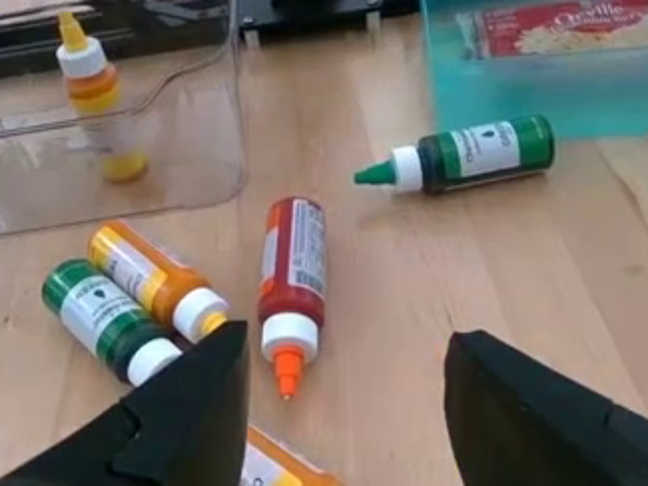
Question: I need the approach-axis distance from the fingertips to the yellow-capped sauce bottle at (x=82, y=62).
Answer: 34.4 centimetres.

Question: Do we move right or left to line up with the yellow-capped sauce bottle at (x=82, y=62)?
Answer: Left.

